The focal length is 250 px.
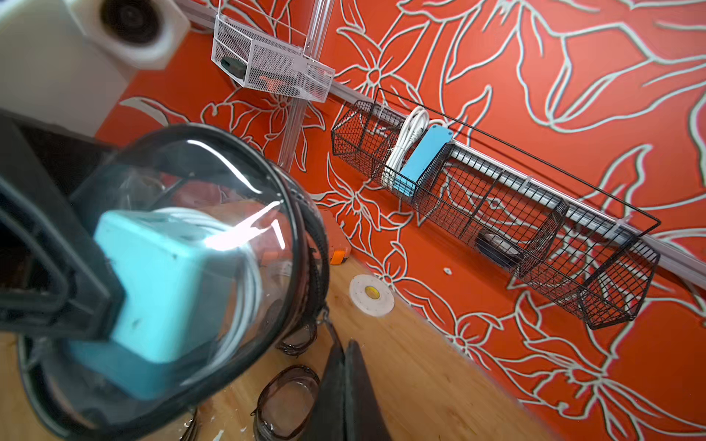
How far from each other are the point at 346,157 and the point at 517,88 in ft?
1.230

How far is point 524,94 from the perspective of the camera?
19.01 inches

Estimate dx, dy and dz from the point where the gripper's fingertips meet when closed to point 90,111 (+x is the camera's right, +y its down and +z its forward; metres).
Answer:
(-0.117, -0.094, 0.017)

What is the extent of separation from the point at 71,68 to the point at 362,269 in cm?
68.3

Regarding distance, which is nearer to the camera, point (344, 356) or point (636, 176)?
point (344, 356)

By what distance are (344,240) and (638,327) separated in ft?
2.016

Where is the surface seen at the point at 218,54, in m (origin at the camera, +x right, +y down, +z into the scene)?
(-0.276, -0.327, 0.538)

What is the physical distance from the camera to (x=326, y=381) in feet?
0.243

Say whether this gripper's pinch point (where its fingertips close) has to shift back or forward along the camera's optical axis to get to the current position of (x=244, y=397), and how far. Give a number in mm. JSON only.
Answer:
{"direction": "forward", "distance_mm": 276}

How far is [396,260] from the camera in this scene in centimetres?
71.6

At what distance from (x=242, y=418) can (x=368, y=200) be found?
0.545 m

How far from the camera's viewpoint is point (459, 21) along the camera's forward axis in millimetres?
521

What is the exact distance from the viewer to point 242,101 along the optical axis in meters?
0.689

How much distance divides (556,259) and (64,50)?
0.689 m

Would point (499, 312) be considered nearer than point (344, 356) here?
No

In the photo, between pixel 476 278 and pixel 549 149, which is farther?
pixel 476 278

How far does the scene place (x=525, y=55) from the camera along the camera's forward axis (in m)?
0.470

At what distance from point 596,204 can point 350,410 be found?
1.978 feet

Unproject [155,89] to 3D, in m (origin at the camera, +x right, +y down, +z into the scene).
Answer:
(-0.406, -0.251, 0.527)

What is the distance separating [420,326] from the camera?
634mm

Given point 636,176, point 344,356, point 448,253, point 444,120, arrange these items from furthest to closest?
point 448,253 > point 444,120 > point 636,176 > point 344,356

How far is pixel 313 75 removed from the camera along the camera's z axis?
0.610 metres

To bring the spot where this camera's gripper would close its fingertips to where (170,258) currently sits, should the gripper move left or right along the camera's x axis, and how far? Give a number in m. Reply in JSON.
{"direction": "left", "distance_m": 0.050}

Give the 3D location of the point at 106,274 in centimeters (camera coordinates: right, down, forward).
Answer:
(-7.1, 1.7, 7.3)

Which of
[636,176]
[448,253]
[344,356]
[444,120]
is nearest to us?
[344,356]

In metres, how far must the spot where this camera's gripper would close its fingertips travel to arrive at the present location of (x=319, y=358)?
0.424

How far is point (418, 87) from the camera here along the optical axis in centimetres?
59.5
